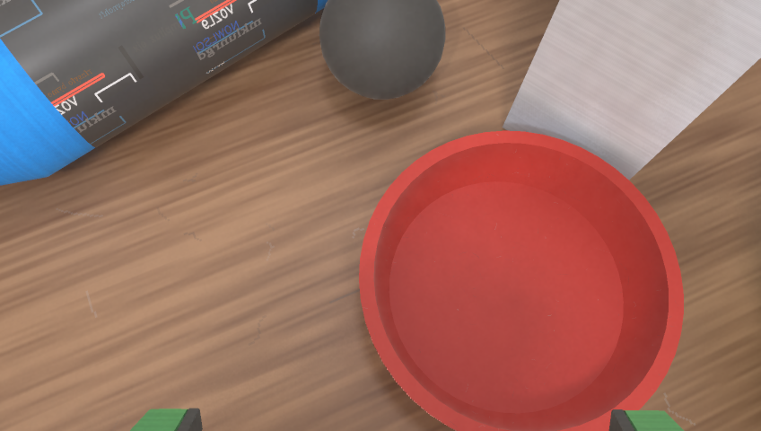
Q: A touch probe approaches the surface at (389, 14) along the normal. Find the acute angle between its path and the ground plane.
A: 67°
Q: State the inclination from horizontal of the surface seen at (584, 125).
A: 90°
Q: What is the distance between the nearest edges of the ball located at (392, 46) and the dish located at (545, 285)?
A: 0.026 metres
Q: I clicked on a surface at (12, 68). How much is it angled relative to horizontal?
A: 34°
